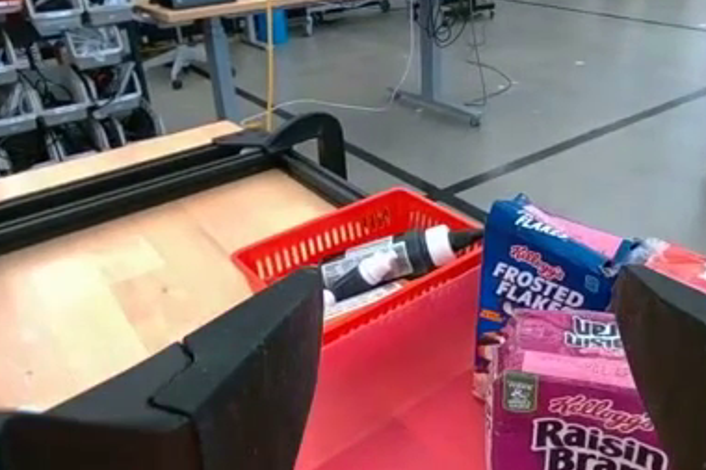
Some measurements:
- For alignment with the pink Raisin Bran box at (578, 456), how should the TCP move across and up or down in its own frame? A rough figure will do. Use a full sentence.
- Along its own axes, the gripper should go toward the pink Raisin Bran box by 50 millimeters to the right and 109 millimeters down.
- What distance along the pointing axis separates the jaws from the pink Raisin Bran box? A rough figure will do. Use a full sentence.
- The forward offset of the pink Raisin Bran box from the gripper's fingertips along the tool axis is 70 millimeters.
